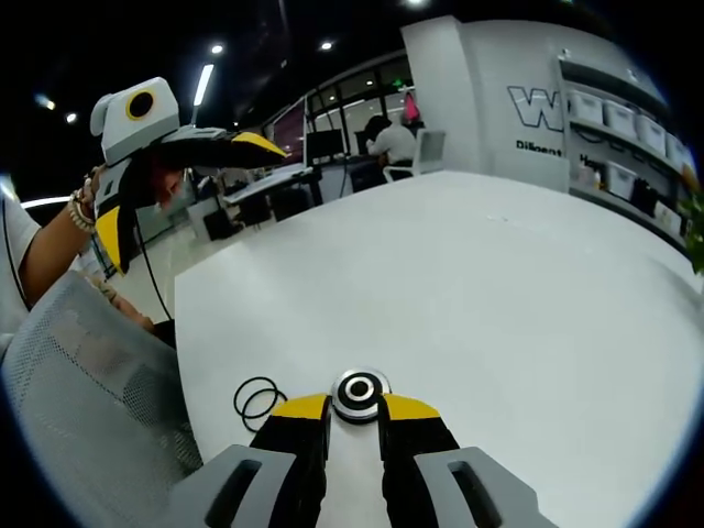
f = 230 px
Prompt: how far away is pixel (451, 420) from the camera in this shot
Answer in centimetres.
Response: 13.1

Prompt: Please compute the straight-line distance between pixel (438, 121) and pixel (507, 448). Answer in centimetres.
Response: 253.9

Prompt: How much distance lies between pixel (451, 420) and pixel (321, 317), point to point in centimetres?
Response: 16.6

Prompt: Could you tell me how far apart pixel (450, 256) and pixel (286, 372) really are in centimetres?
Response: 25.9

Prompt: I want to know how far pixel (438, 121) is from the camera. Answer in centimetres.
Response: 183.9

